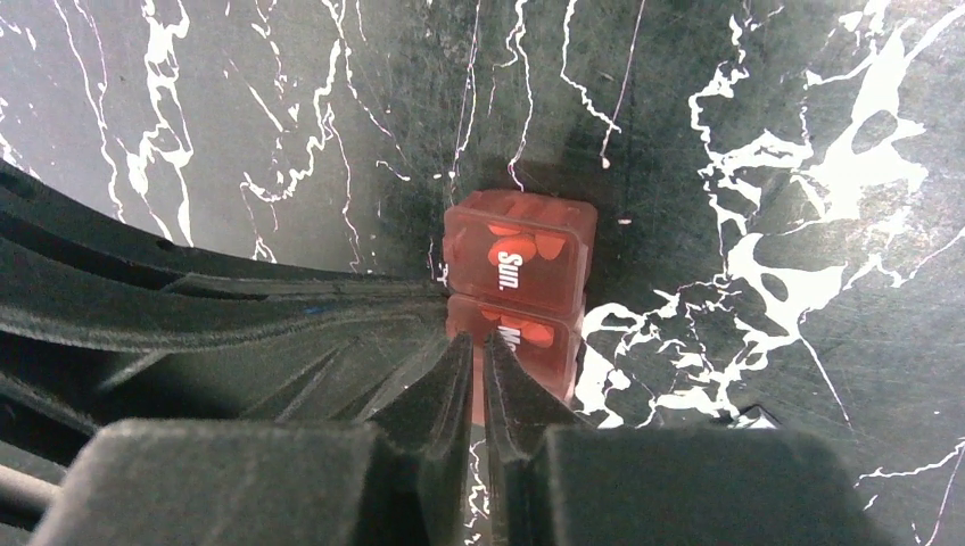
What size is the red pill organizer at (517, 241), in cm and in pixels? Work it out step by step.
Physical span ≈ 4.1 cm
Edges: (444, 238), (589, 263)
Span in pixels = √((589 − 444)² + (263 − 238)²) = 147 px
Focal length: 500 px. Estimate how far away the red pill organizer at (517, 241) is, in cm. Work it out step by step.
Distance from the camera = focal length × physical span / span in pixels = 500 × 4.1 / 147 = 13.9 cm
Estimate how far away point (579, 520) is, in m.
0.038
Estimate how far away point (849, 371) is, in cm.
13.5
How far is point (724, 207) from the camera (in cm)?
12.6
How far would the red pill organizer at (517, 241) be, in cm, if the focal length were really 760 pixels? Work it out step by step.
Distance from the camera = focal length × physical span / span in pixels = 760 × 4.1 / 147 = 21.2 cm
